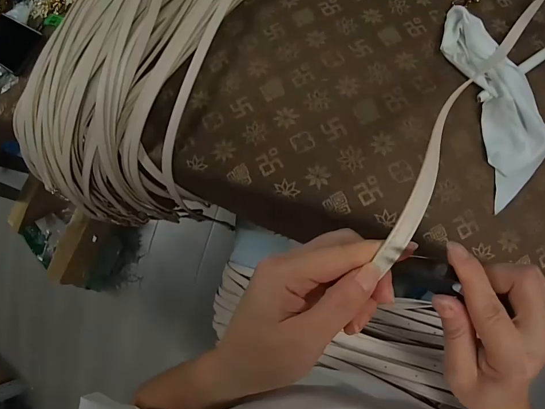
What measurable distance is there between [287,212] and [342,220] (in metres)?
0.052

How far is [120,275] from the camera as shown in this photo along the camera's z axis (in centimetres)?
117.6

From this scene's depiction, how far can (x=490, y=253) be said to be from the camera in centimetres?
27.0

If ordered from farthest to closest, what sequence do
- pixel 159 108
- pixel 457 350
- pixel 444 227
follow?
pixel 159 108 → pixel 444 227 → pixel 457 350

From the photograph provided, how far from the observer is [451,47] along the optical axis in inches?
11.59

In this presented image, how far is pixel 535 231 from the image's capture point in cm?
26.2

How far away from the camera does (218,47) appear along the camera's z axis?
14.12 inches

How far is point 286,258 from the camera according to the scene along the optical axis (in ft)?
0.595

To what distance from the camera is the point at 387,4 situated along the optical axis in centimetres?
32.6

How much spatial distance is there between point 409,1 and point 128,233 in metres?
1.081

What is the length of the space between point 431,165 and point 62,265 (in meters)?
1.217

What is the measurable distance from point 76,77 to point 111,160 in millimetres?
106

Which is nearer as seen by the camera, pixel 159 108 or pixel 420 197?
pixel 420 197

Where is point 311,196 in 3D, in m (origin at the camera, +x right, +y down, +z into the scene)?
(0.035, -0.007, 0.315)

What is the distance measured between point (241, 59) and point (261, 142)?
9.9 centimetres

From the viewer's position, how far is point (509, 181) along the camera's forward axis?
27.0 centimetres

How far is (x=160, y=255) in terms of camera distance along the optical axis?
3.698 ft

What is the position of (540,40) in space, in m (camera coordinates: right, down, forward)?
(0.294, -0.198, 0.282)

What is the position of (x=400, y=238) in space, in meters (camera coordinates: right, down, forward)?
(0.068, 0.018, 0.178)

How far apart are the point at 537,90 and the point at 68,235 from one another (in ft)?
3.932

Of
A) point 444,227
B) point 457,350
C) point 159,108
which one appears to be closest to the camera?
point 457,350

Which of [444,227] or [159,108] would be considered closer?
[444,227]
